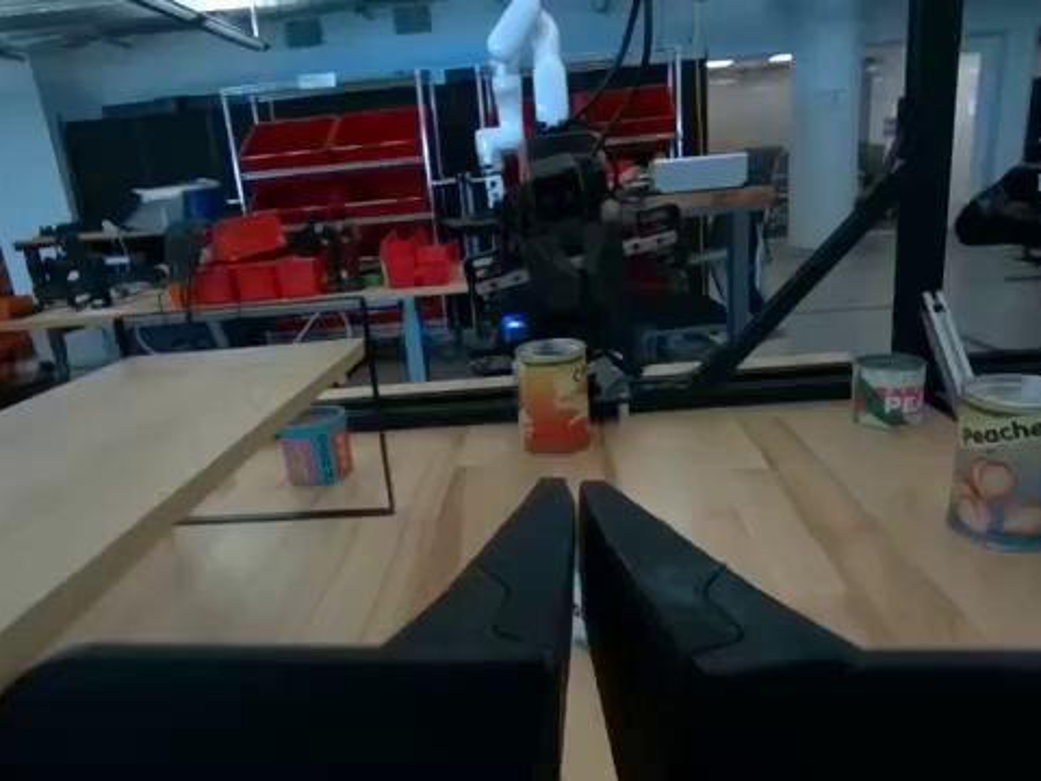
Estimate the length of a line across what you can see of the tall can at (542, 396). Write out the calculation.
True size ~ 6.3 cm
Opposite edges: (518, 398), (586, 394)
Apparent size = sqrt((586 - 518)**2 + (398 - 394)**2) = 68 px
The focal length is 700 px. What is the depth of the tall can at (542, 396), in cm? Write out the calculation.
Distance = focal length * true size / apparent size = 700 * 6.3 / 68 = 64.9 cm
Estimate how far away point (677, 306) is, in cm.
290.8
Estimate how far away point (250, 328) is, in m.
2.858
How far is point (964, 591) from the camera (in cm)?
41.4
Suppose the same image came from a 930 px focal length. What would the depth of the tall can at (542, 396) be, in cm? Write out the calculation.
Distance = focal length * true size / apparent size = 930 * 6.3 / 68 = 86.2 cm
